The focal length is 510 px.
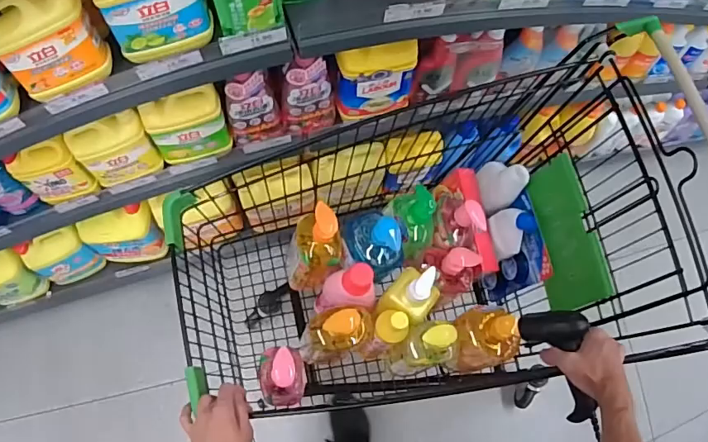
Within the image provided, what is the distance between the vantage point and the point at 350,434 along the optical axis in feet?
4.39

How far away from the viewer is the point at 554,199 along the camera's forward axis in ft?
2.86

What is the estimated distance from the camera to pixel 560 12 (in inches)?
33.12

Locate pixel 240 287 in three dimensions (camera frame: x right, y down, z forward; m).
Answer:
(-0.225, 0.131, 0.994)

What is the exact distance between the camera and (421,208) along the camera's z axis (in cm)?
85.6

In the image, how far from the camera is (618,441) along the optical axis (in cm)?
44.7

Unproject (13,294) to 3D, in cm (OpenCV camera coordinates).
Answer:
(-96.9, 18.0, 120.9)

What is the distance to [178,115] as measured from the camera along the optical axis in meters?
0.89

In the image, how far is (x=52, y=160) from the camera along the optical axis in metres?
0.85

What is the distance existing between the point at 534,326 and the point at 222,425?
1.387 feet

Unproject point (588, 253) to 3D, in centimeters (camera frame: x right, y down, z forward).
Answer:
(39.9, 4.4, 80.2)

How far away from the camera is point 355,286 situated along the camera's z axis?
783mm

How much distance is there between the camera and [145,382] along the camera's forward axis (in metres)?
1.41
